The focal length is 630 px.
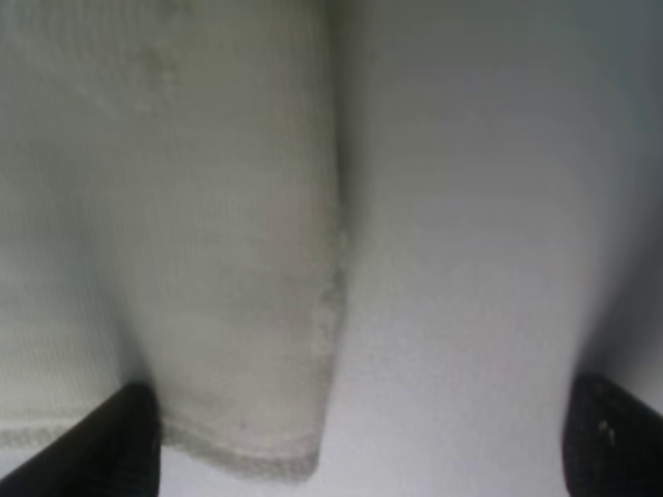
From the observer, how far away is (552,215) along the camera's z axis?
0.10 metres

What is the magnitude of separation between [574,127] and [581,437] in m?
0.06

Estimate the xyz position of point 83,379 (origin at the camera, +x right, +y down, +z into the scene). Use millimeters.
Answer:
(-48, 24, 119)

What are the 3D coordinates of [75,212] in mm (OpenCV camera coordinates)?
(-44, -7, 105)

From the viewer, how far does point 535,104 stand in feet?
0.31

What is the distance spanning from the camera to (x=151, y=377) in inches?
4.63

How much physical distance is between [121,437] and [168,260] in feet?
0.10

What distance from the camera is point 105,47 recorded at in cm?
9.5

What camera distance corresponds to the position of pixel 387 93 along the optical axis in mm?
95

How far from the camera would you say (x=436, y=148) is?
9.8cm

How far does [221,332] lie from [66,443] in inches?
1.18

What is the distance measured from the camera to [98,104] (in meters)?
0.10

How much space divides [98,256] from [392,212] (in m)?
0.05

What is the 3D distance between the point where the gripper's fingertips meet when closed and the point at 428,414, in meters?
0.01

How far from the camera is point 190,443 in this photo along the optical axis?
123mm

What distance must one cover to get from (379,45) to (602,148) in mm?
37

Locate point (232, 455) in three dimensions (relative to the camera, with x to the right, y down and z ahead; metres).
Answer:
(-0.021, 0.040, 0.124)

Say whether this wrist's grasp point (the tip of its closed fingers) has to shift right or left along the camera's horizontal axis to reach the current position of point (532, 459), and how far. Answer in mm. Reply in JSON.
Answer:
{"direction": "right", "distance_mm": 34}

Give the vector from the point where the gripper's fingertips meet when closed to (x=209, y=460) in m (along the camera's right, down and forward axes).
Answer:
(-0.029, 0.011, 0.001)

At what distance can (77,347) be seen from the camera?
11.6cm

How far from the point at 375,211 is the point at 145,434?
0.190ft
